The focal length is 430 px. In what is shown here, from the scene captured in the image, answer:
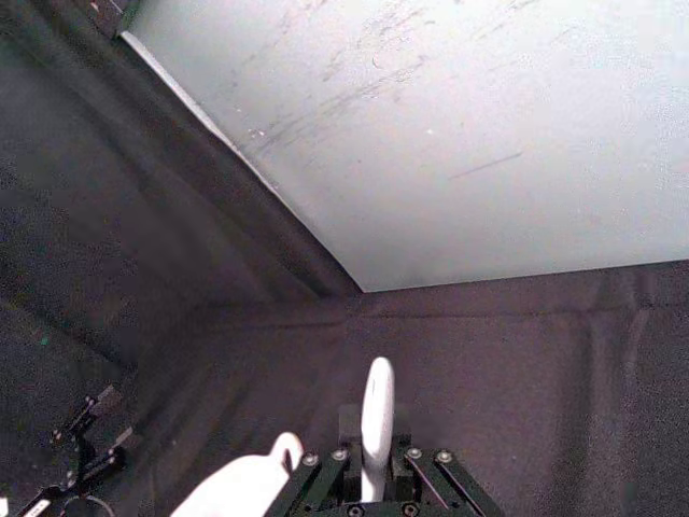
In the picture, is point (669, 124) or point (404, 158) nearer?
point (669, 124)

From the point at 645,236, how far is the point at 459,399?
49.5cm

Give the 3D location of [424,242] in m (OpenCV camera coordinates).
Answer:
(0.164, -0.034, 0.863)

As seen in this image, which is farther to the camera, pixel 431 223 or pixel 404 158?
pixel 431 223

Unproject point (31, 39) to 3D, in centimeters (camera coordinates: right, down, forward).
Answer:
(-55.1, -38.9, 74.3)

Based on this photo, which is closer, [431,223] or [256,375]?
[256,375]

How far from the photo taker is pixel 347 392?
41.8cm

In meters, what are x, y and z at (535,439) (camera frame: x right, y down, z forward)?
(0.125, 0.118, 0.274)

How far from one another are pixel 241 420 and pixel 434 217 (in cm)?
49.7

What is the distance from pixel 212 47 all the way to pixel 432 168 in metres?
0.436

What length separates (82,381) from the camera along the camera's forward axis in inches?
32.81

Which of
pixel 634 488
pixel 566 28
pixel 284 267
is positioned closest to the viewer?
pixel 634 488

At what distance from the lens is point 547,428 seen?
27.3 cm

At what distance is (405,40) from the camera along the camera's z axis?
0.574 m

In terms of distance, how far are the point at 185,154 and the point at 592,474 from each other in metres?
0.854

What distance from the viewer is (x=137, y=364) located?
89.9 centimetres

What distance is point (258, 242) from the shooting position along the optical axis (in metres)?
0.976

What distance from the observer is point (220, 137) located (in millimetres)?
885

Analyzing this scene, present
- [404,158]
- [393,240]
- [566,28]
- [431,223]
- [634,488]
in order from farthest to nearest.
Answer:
1. [393,240]
2. [431,223]
3. [404,158]
4. [566,28]
5. [634,488]

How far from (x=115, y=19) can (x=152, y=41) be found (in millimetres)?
66

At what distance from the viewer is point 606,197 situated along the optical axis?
0.614 metres

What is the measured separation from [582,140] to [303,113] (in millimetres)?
447

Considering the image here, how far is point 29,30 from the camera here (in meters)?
0.739
